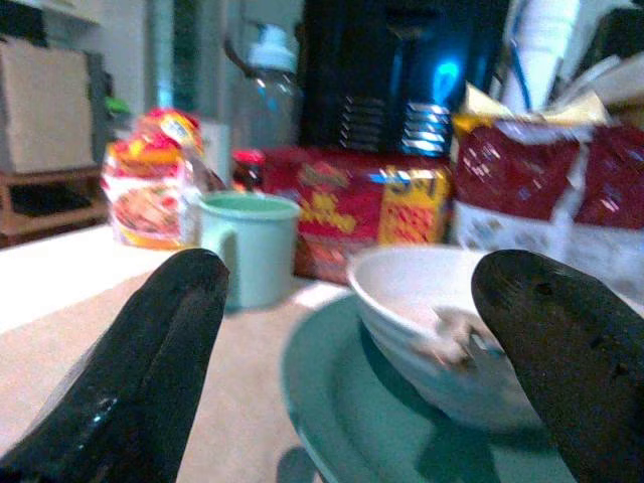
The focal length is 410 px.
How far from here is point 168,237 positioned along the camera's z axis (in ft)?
1.387

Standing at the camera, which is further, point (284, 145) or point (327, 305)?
point (284, 145)

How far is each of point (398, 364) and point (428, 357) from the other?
28 mm

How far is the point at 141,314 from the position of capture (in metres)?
0.066

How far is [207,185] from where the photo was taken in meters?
0.450

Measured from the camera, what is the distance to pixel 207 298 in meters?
0.084

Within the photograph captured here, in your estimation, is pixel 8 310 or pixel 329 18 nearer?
pixel 8 310

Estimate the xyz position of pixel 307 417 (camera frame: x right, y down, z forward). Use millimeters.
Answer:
(-6, 75, 168)

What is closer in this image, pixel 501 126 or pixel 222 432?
pixel 222 432

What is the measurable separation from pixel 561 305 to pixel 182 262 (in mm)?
73

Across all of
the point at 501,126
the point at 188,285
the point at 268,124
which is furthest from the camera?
the point at 268,124

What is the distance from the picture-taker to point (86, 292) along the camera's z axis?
32.0 cm

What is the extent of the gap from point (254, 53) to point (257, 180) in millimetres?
159

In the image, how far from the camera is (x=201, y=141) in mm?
472

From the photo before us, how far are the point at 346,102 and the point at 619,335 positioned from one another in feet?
1.730

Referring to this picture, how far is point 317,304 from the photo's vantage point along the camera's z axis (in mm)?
343

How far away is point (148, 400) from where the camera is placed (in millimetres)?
58

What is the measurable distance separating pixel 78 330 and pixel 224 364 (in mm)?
104

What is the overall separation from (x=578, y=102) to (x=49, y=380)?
1.826ft

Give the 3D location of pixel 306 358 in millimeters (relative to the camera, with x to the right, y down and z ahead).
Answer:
(-8, 65, 216)

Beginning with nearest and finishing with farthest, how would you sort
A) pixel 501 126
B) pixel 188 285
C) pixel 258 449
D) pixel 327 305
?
pixel 188 285, pixel 258 449, pixel 327 305, pixel 501 126

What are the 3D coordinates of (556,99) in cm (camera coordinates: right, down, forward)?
(29.4, -17.2, 50.5)

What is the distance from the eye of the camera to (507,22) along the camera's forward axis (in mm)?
478
